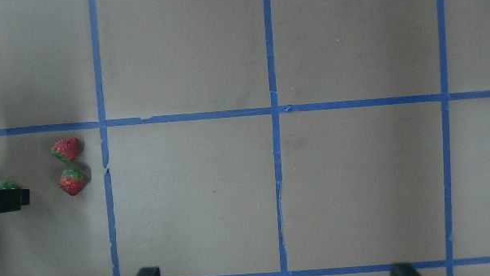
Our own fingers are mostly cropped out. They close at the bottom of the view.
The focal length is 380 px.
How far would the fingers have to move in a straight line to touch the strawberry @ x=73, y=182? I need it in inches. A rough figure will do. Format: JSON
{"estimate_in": 17}
